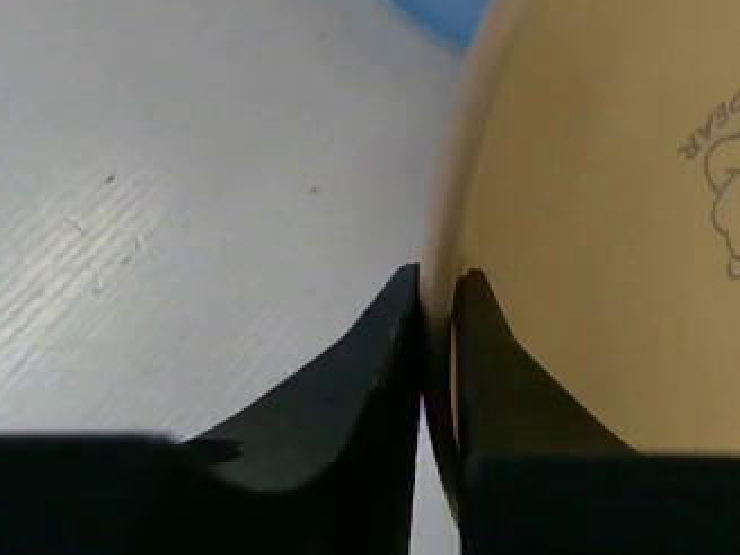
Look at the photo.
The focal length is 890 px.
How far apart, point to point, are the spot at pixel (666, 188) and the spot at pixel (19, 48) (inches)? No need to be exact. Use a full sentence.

Measured in 3D, the distance from the spot at pixel (666, 188) to the spot at pixel (19, 48) is 11 inches.

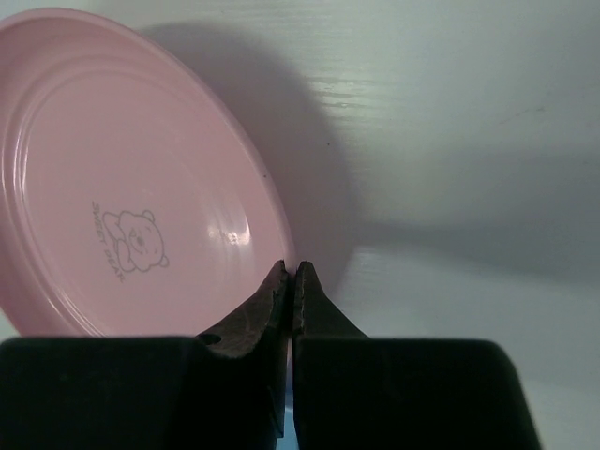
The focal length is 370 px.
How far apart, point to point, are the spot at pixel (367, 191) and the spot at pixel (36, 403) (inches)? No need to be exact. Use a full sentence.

Measured in 3D, the distance from the spot at pixel (367, 191) to the spot at pixel (36, 403) is 5 inches.

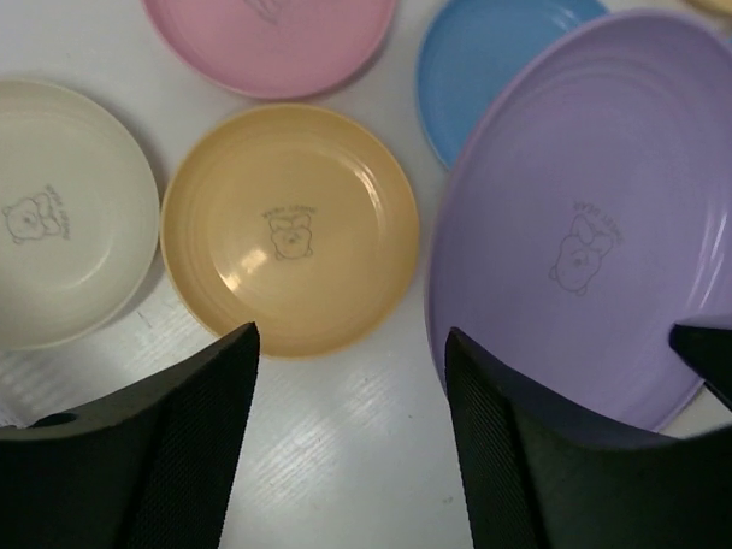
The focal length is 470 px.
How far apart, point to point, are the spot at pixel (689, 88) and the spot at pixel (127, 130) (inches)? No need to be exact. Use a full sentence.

Measured in 3D, the distance from the spot at pixel (689, 88) to the spot at pixel (127, 130) is 15 inches.

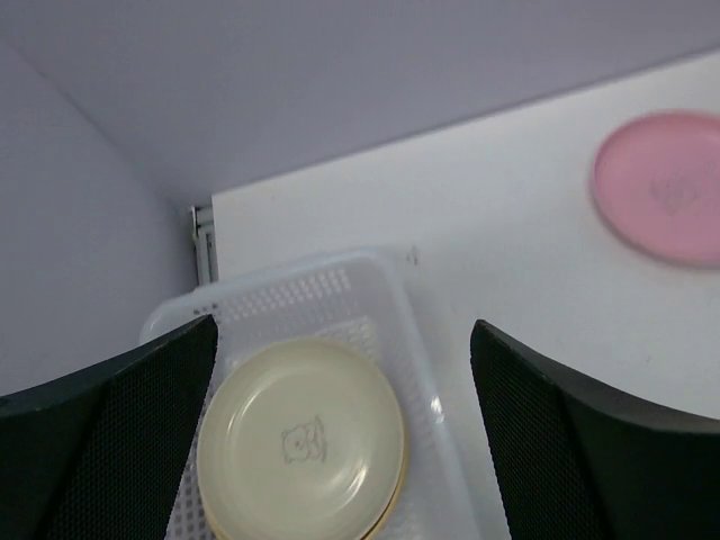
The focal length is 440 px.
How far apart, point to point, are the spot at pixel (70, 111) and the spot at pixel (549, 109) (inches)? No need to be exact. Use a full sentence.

Measured in 3D, the distance from the spot at pixel (70, 111) to the spot at pixel (549, 109) is 23 inches.

